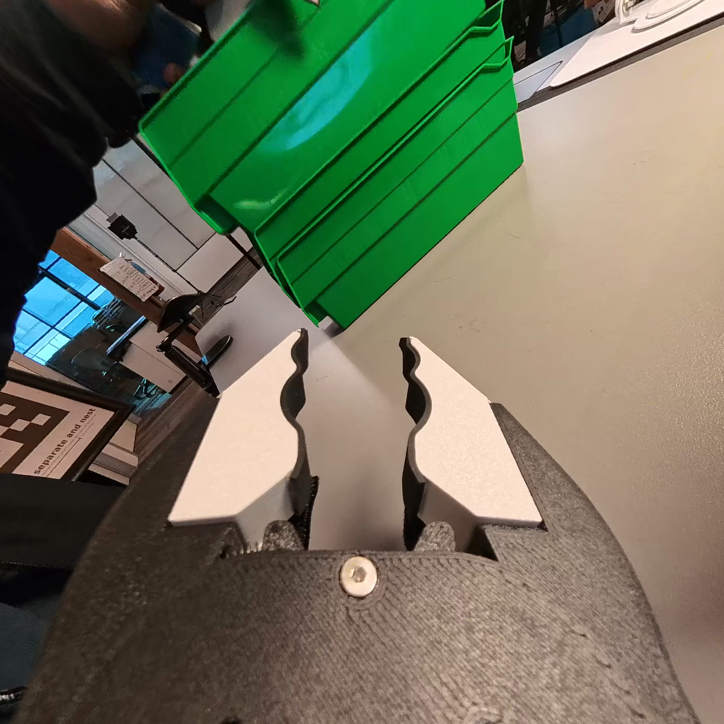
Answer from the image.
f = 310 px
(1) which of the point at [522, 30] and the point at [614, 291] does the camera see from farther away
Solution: the point at [522, 30]
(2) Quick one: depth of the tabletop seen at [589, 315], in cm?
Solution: roughly 17.7 cm
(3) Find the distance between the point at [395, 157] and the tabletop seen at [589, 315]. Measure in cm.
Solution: roughly 20.6 cm
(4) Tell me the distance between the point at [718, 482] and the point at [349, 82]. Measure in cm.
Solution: roughly 31.4 cm
